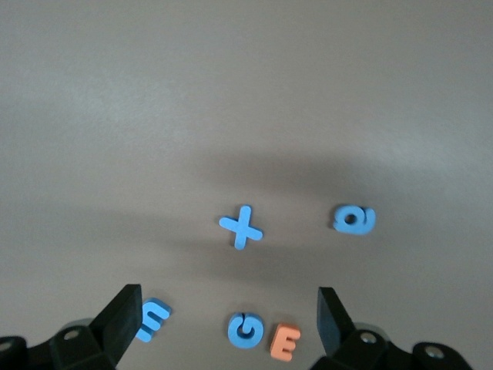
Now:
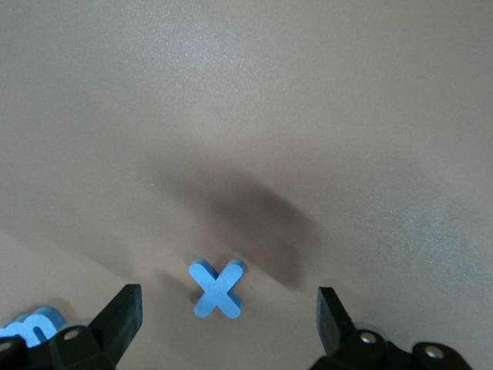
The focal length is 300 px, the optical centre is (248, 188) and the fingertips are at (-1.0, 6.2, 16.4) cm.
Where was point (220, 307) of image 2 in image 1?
[250, 237]
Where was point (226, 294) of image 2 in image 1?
[248, 227]
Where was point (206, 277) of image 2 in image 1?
[232, 223]
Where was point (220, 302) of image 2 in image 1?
[248, 233]
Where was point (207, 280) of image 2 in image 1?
[233, 224]
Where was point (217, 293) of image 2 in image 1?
[243, 229]
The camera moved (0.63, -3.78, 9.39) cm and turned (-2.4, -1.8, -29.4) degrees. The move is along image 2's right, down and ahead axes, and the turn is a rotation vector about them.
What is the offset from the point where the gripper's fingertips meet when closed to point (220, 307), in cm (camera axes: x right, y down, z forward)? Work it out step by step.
Match in image 1: (250, 237)
Lens distortion: small
With the camera's turn undone = (250, 237) rotated by (2.4, 1.8, 29.4) degrees = (238, 222)
Parallax in y = 222 - 307 = -85 px
Pixels from centre = 222 - 188 = 34 px
Depth = (focal length × move down - pixels from centre × move ahead) / parallax = (300 × (-3.78) - 34 × 9.39) / (-85) = (-1134 - 319.26) / (-85) = -1453.26 / (-85) = 17.1 cm
Right of the camera = (x - centre x) × depth / focal length = (220 - 248) × 17.1 / 300 = -1.6 cm
Down from the camera = (y - centre y) × depth / focal length = (307 - 188) × 17.1 / 300 = 6.8 cm
Offset = (right, down, depth) - fingertips = (-1.6, 6.8, 17.1) - (-1.0, 6.2, 16.4) = (-0.6, 0.6, 0.7) cm
Between the fingers? maybe
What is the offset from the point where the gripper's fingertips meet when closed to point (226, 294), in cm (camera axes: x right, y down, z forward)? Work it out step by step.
Match in image 1: (248, 227)
Lens distortion: small
With the camera's turn undone = (248, 227) rotated by (2.4, 1.8, 29.4) degrees = (241, 212)
Parallax in y = 212 - 294 = -82 px
Pixels from centre = 212 - 188 = 24 px
Depth = (focal length × move down - pixels from centre × move ahead) / parallax = (300 × (-3.78) - 24 × 9.39) / (-82) = (-1134 - 225.36) / (-82) = -1359.36 / (-82) = 16.6 cm
Right of the camera = (x - centre x) × depth / focal length = (226 - 248) × 16.6 / 300 = -1.2 cm
Down from the camera = (y - centre y) × depth / focal length = (294 - 188) × 16.6 / 300 = 5.9 cm
Offset = (right, down, depth) - fingertips = (-1.2, 5.9, 16.6) - (-1.0, 6.2, 16.4) = (-0.2, -0.3, 0.2) cm
Between the fingers? yes
